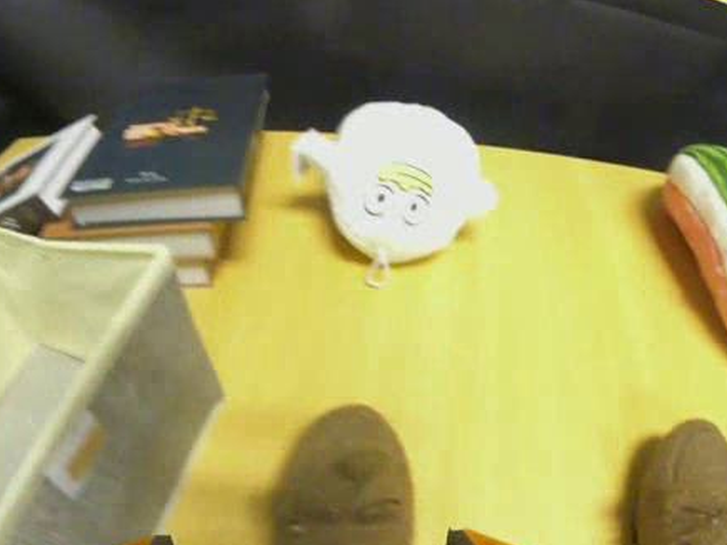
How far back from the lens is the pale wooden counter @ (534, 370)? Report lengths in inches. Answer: Its depth is about 16.9 inches.
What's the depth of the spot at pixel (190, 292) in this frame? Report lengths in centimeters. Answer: Somewhere near 50.7 centimeters.
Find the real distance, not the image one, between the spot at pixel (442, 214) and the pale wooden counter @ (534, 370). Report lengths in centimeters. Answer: Looks like 17.8 centimeters.
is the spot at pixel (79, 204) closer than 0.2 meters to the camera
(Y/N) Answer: N
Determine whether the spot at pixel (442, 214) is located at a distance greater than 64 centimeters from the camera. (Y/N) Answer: N
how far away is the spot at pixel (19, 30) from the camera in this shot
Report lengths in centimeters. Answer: 68.0 centimeters.
